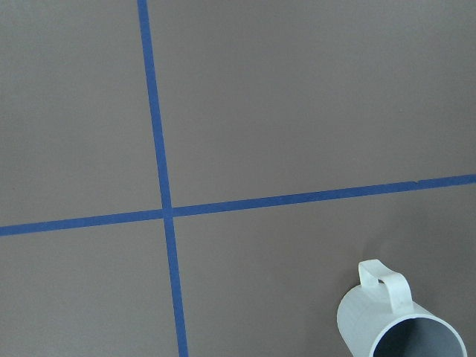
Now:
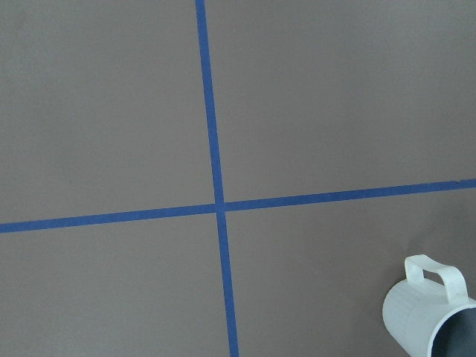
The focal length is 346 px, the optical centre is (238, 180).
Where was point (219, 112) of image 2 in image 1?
[165, 114]
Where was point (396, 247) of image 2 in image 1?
[351, 251]
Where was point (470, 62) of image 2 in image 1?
[428, 56]
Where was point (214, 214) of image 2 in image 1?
[161, 220]
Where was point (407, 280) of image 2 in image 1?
[361, 286]
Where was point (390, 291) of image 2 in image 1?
[344, 297]
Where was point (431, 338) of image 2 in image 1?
[372, 348]
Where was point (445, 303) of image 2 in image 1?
[390, 311]
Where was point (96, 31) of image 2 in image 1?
[36, 33]
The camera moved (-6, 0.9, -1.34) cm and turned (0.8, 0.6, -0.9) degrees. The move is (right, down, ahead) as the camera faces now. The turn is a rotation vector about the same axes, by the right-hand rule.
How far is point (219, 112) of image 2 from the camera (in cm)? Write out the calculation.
Same point in image 1: (165, 114)
Lens distortion: small
With the camera's turn undone = (165, 114) rotated by (-0.8, -0.6, 0.9) degrees = (162, 118)
Disparity in x = 162 - 219 = -57 px
Pixels from centre = 162 - 238 = -76 px
Depth = (focal length · move right - pixels from centre · move ahead) / disparity = (346 · (-6) - (-76) · (-1.34)) / (-57) = (-2076 - 101.84) / (-57) = -2177.84 / (-57) = 38.2 cm
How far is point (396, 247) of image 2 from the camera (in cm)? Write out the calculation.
Same point in image 1: (351, 251)
Lens distortion: small
With the camera's turn undone = (351, 251) rotated by (-0.8, -0.6, 0.9) degrees = (346, 258)
Disparity in x = 346 - 396 = -50 px
Pixels from centre = 346 - 238 = 108 px
Depth = (focal length · move right - pixels from centre · move ahead) / disparity = (346 · (-6) - 108 · (-1.34)) / (-50) = (-2076 - (-144.72)) / (-50) = -1931.28 / (-50) = 38.6 cm
